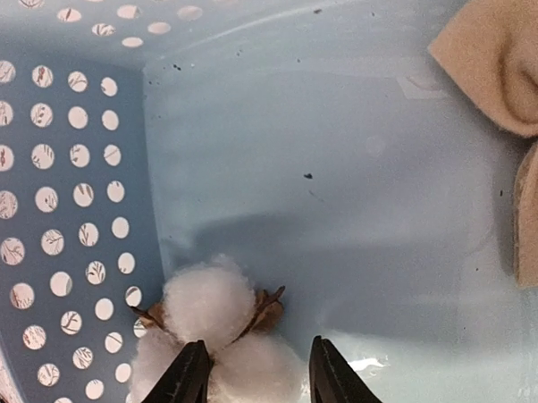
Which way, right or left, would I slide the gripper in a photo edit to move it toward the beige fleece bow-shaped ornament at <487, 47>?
Right.
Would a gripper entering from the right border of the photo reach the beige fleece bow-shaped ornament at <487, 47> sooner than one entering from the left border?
Yes.
